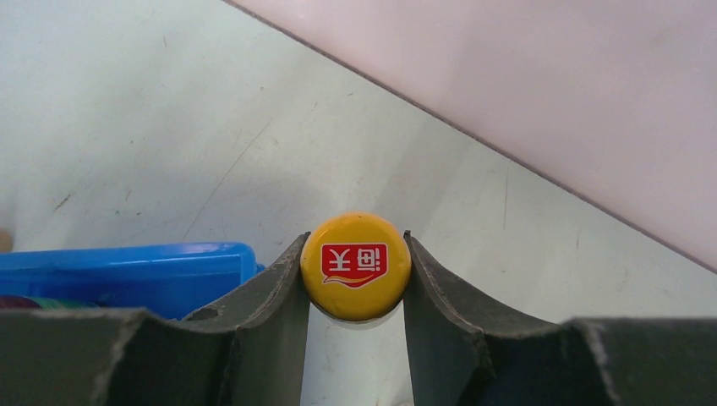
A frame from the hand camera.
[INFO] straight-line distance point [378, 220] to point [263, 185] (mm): 262
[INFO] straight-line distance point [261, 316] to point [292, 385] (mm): 30
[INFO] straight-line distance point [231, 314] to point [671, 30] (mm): 285
